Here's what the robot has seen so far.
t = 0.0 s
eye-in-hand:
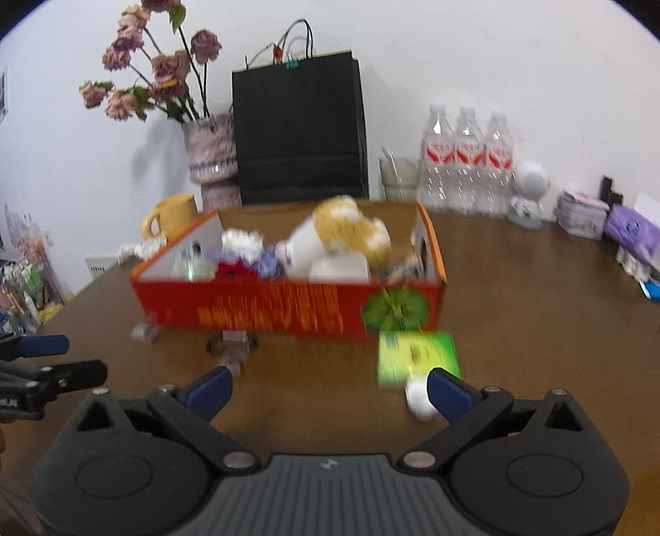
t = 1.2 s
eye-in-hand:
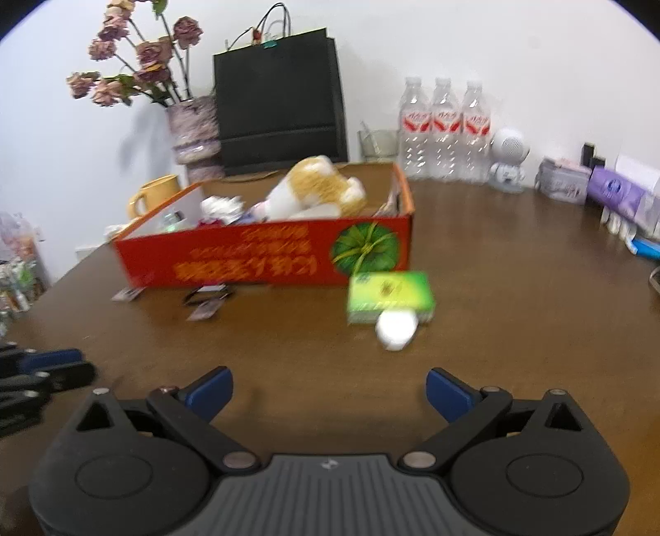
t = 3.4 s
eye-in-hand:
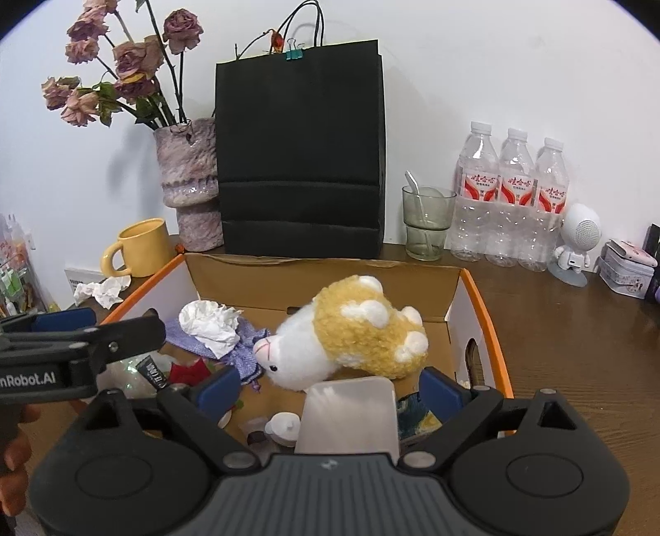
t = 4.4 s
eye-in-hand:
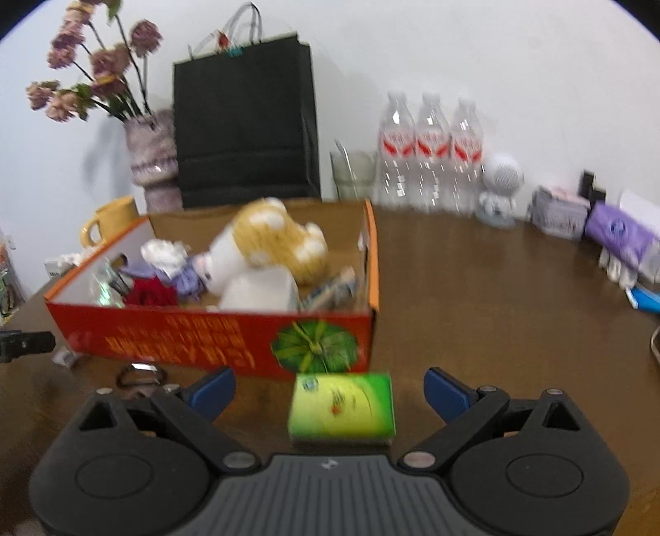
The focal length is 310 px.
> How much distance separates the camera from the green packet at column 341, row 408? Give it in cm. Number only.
18.8
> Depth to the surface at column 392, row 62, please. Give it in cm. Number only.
43.4
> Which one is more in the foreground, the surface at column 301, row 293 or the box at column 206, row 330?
box at column 206, row 330
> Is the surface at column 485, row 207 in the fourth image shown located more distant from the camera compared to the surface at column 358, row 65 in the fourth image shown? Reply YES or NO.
YES.
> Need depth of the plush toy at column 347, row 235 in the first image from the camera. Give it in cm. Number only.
33.8
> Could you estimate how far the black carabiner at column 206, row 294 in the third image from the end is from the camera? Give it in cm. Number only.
30.2
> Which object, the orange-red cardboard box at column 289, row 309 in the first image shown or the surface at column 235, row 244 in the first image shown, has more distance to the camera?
surface at column 235, row 244 in the first image shown
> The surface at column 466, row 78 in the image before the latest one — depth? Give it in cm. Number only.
35.8
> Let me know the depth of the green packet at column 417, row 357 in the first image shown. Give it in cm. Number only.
24.0
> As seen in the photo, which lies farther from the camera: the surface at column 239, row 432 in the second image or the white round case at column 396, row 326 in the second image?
white round case at column 396, row 326 in the second image
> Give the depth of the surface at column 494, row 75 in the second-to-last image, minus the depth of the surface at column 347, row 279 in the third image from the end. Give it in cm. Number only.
5.4
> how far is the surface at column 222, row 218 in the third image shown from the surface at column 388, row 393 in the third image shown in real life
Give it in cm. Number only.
40.1
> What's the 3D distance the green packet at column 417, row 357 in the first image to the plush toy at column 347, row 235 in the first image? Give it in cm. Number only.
16.1
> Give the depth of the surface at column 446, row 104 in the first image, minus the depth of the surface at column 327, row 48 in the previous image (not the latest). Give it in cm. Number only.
19.9
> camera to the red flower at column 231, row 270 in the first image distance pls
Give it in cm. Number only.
33.7
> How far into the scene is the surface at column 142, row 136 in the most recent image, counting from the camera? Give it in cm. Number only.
45.6
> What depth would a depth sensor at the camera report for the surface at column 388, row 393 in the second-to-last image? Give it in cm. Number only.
19.6
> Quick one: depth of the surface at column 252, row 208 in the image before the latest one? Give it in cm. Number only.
45.4
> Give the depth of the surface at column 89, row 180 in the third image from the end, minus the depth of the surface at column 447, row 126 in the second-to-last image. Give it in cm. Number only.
39.2
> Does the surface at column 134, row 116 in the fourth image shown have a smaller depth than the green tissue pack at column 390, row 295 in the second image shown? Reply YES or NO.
NO.
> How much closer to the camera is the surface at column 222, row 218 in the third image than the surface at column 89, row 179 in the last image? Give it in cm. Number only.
18.4
